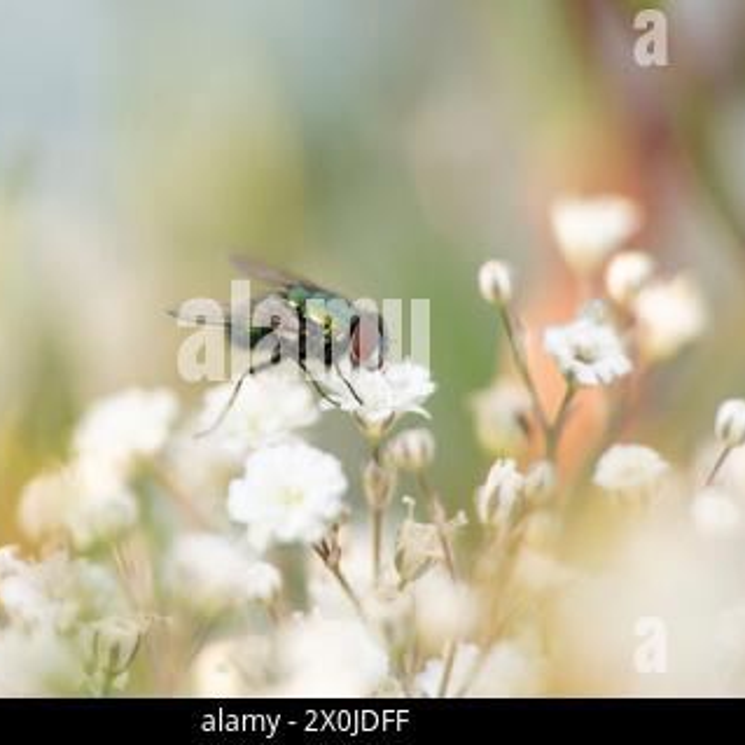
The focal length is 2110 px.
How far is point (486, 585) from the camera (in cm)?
9.3
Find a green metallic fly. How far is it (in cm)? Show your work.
Location: (297, 330)
Endpoints: (171, 314), (386, 344)
Apparent size = sqrt((386 - 171)**2 + (344 - 314)**2) = 217 px
Real size ~ 1.0 cm
Depth = focal length * real size / apparent size = 2110 * 1.0 / 217 = 9.7 cm
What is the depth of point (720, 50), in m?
0.113
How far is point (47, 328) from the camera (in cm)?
10.9
